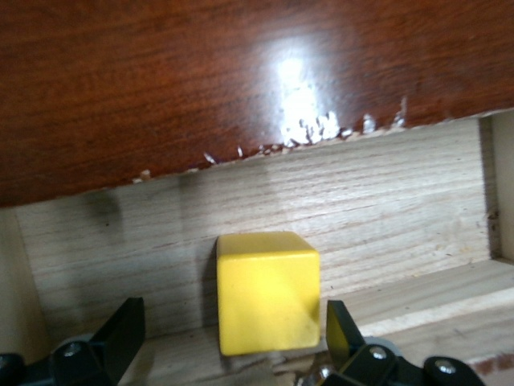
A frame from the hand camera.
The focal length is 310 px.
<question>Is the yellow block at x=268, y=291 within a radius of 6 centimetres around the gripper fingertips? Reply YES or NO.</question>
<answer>YES.</answer>
